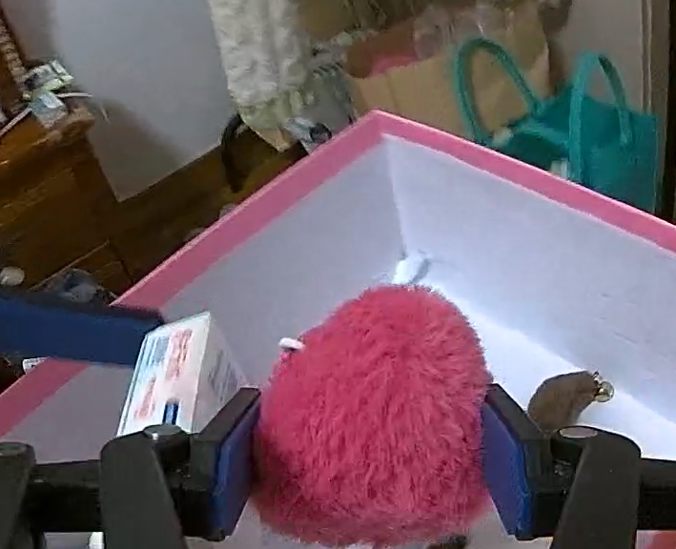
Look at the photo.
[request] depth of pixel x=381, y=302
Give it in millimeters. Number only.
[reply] 155
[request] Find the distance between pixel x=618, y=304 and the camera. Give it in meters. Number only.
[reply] 0.281
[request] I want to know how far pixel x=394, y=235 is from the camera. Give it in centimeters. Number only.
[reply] 37.6
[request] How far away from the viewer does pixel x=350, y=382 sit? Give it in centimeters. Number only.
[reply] 13.8
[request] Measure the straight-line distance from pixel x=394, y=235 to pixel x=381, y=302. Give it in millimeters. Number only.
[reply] 224
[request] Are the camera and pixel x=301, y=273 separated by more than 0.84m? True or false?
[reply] False.
